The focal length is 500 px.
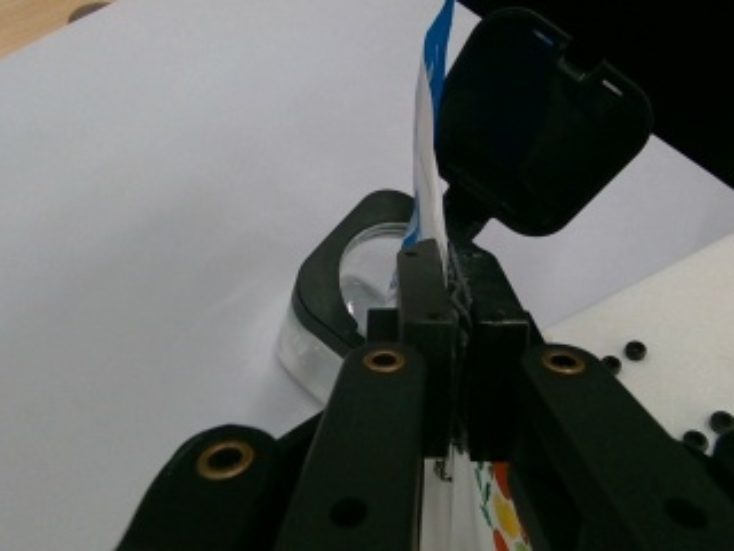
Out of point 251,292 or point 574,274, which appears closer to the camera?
point 251,292

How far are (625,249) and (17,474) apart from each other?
37.4 cm

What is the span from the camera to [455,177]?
0.211 metres

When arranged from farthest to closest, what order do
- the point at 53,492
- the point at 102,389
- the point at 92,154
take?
the point at 92,154 > the point at 102,389 > the point at 53,492

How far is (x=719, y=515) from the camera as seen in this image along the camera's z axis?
46 mm

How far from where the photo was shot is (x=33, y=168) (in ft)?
0.877

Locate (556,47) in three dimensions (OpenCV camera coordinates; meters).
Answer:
(0.066, -0.080, 0.170)

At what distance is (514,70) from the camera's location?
0.180 m

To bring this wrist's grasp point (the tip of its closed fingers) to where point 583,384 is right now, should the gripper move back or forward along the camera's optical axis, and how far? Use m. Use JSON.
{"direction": "back", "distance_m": 0.043}

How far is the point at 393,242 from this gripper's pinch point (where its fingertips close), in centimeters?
11.1

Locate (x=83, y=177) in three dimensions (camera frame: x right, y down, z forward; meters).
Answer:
(-0.151, -0.052, 0.272)

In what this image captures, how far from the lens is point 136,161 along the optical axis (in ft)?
0.934

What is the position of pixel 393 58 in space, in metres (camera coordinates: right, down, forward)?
(0.021, -0.166, 0.381)

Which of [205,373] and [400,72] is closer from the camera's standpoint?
[205,373]

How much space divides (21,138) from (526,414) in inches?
11.95

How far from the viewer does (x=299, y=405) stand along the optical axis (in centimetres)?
24.6

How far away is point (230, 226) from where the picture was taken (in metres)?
0.281

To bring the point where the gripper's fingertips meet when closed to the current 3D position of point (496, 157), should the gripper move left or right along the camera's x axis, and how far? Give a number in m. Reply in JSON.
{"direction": "right", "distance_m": 0.037}

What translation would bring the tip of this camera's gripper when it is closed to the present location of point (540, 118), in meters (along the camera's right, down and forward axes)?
(0.049, -0.061, 0.072)

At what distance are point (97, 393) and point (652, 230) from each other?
378 mm

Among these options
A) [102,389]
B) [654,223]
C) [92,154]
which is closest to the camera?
[102,389]

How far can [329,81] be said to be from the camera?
35.2cm

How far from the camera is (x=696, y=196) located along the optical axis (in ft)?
1.324

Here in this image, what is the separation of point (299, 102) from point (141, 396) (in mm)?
209

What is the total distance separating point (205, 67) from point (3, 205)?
0.479ft

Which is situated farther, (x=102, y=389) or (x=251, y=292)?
(x=251, y=292)

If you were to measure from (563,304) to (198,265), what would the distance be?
0.222m
